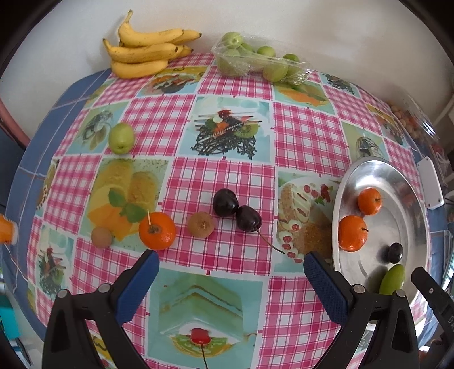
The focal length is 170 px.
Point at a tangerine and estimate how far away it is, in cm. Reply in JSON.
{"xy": [157, 231], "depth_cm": 14.5}
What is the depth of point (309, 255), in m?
0.100
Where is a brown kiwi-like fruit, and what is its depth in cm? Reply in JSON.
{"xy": [201, 225], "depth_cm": 15.7}
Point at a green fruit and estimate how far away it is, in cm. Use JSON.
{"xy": [121, 138], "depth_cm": 18.1}
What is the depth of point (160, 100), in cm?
24.4
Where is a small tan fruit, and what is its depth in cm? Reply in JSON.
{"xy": [101, 237], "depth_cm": 15.0}
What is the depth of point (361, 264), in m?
0.162
